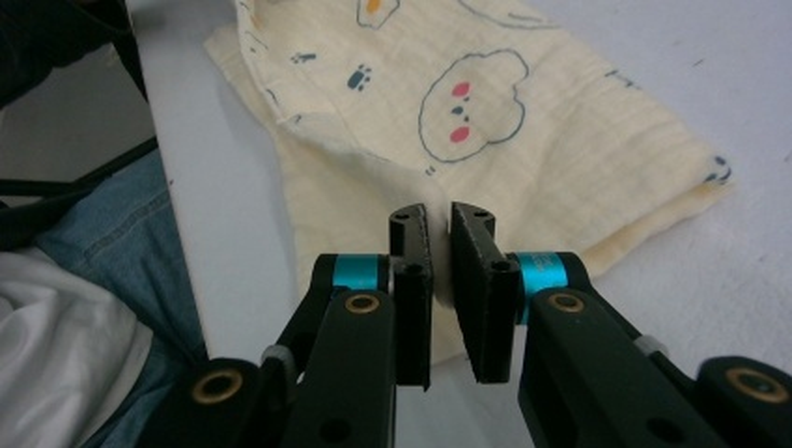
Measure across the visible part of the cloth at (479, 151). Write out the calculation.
Real size ≈ 17.4 cm
Edge pixels: (279, 151), (710, 151)
Size in pixels = 710 - 279 = 431 px
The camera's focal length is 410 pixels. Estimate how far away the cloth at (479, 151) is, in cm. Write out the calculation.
Depth = focal length * real size / size in pixels = 410 * 17.4 / 431 = 16.6 cm
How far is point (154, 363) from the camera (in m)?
0.305
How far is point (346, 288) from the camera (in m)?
0.082
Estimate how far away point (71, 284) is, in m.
0.305
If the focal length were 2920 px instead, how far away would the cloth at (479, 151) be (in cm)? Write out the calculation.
Depth = focal length * real size / size in pixels = 2920 * 17.4 / 431 = 117.9 cm
